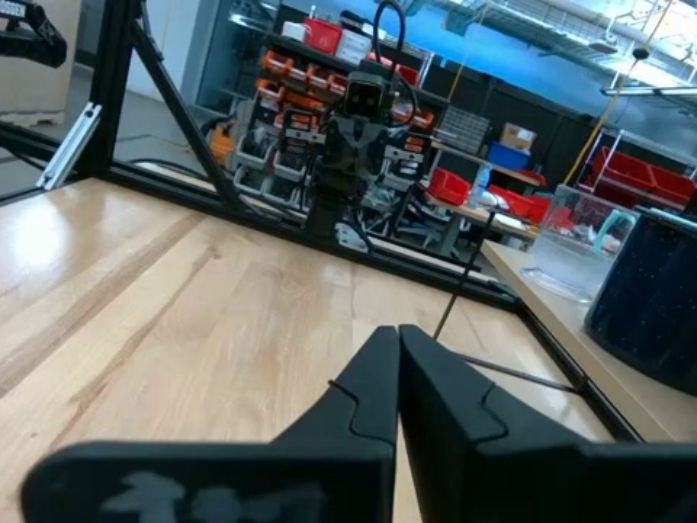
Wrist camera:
Prompt: If I'm looking through this camera, how far away is point 597,246?
Response: About 15.6 inches.

Prompt: Point 360,384 is how far from the camera?
Response: About 2.9 inches.

Prompt: Please tell me whether point 42,38 or point 177,382 is farther from the camera.
Response: Point 42,38.

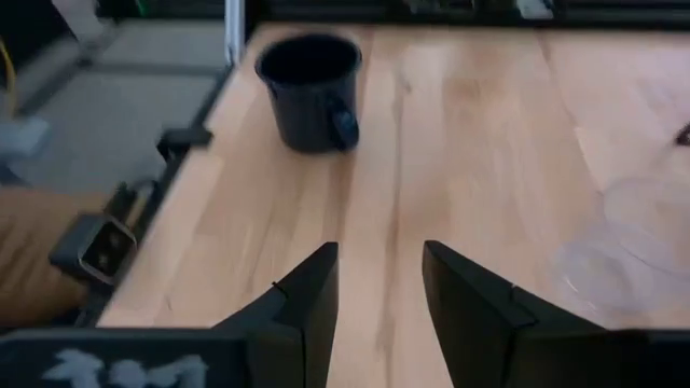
Prompt: If I'm looking through this camera, how far away is point 480,73?
Response: About 17.6 inches.

Prompt: Point 402,31 is how far from the camera?
Response: About 20.3 inches.

Prompt: Please tell me whether point 123,342 or point 55,68 is farther from the camera.
Response: Point 55,68.

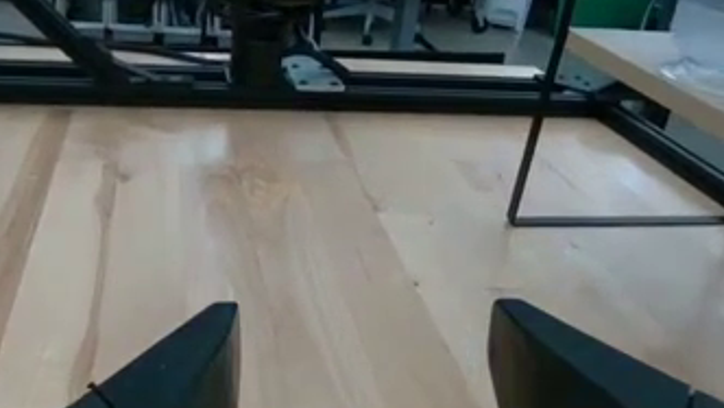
Prompt: If I'm looking through this camera, how far away is point 467,398?
Response: About 14.0 inches.

Prompt: Point 230,88 is how far from the camera?
Response: About 26.1 inches.

Prompt: Please tell me whether point 142,129 or point 275,343 is farther from the camera.
Response: Point 142,129.

